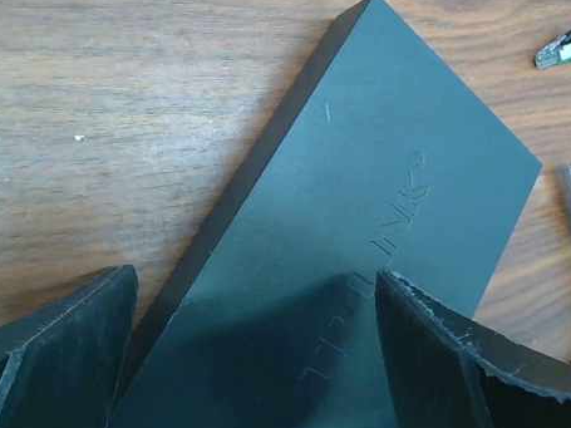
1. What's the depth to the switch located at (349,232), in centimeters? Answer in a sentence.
Looking through the camera, the switch located at (349,232) is about 15.6 cm away.
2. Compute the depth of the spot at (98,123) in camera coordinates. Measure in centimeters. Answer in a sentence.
The camera is separated from the spot at (98,123) by 14.7 cm.
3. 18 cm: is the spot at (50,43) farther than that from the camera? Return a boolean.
false
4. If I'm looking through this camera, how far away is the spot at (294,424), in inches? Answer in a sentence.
The spot at (294,424) appears at a camera distance of 5.9 in.
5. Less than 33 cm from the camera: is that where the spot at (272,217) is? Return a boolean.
true
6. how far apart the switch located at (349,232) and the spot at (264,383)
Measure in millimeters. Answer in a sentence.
The estimated distance from the spot at (264,383) to the switch located at (349,232) is 52 mm.
